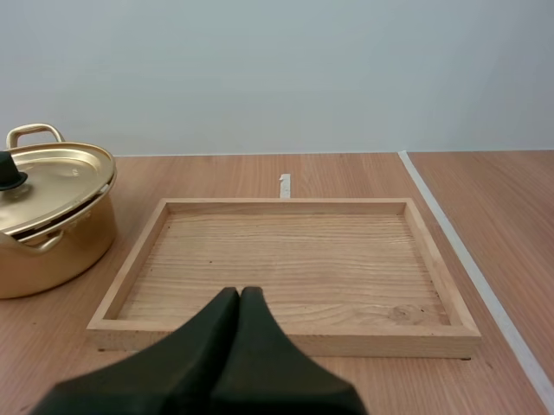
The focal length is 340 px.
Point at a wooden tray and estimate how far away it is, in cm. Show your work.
Pixel: (352, 276)
Opposite edges: (117, 274), (452, 278)
Apparent span = √((452 − 117)² + (278 − 274)²) = 335 px
Physical span ≈ 25.9 cm
Distance = focal length × physical span / apparent span = 340 × 25.9 / 335 = 26.3 cm
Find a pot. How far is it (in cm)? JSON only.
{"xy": [56, 211], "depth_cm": 25.1}
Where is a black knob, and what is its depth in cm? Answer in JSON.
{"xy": [12, 177], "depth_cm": 27.9}
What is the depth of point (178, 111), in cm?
45.0
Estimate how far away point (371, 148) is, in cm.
47.3
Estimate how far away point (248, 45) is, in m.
0.40
